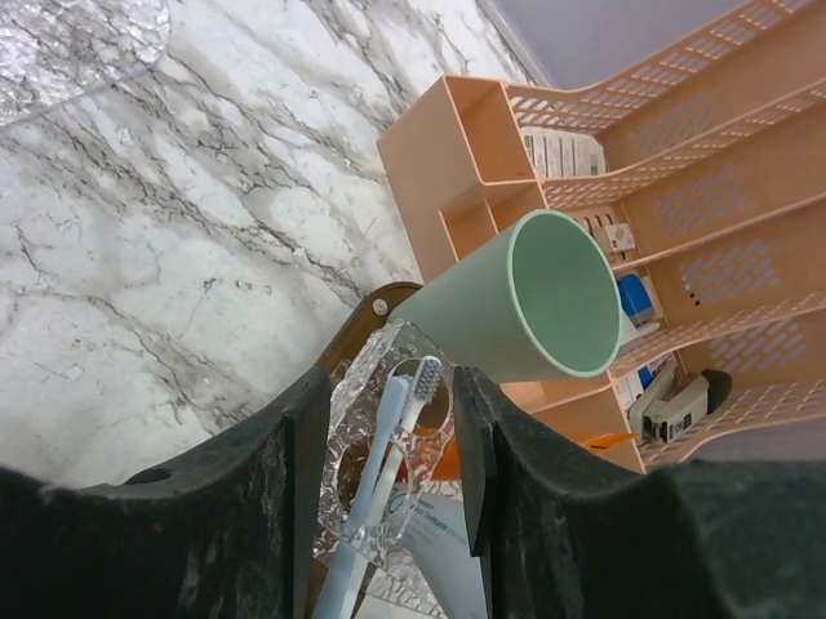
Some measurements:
Which lies nearer to the arm's fingertips, the mint green cup at (551, 295) or the white toothbrush at (396, 390)? Answer: The white toothbrush.
